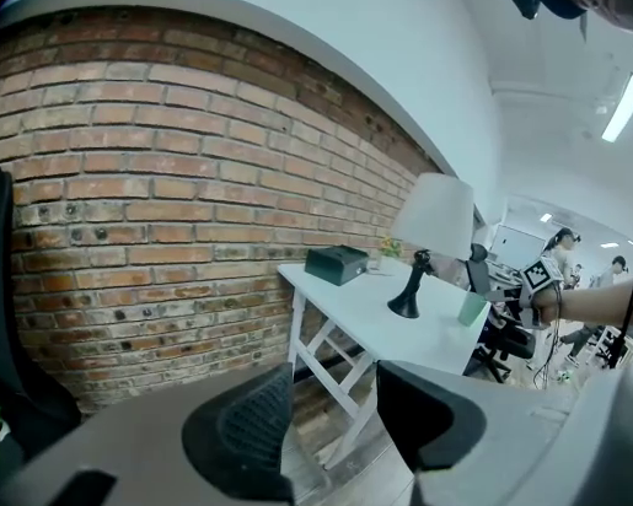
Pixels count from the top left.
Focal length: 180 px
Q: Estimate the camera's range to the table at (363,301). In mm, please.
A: Estimated at 502 mm.
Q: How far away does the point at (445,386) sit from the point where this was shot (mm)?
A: I'd estimate 51 mm.
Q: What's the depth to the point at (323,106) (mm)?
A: Around 569 mm.
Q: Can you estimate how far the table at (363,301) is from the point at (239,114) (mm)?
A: It comes to 632 mm.
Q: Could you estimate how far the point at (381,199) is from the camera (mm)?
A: 886 mm, roughly.
